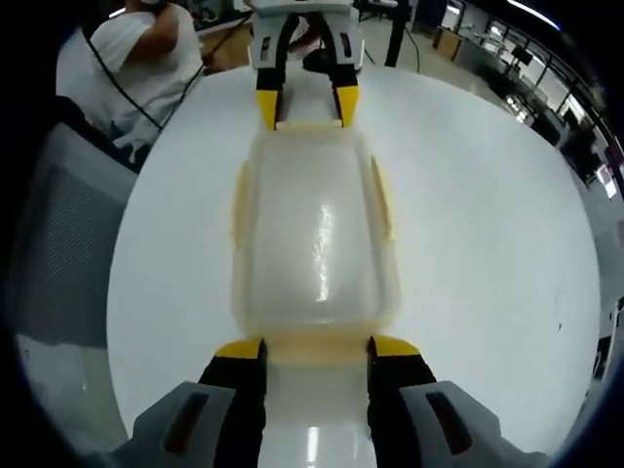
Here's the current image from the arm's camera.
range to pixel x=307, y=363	12 cm
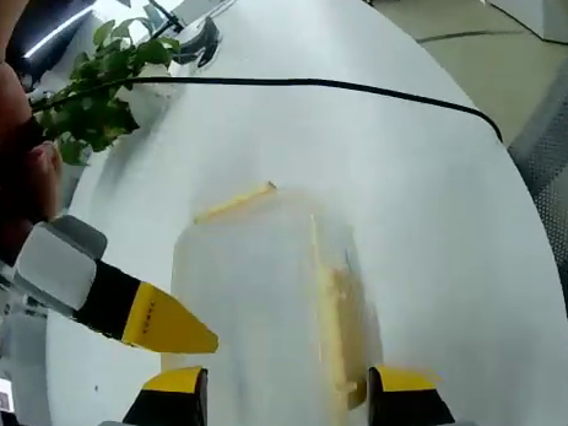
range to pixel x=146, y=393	6 cm
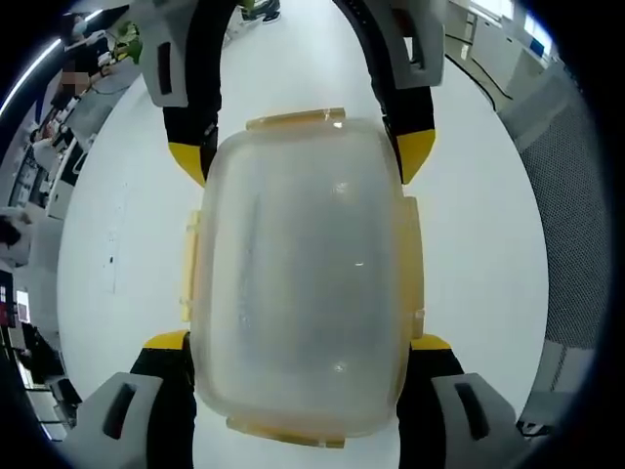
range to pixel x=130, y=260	20 cm
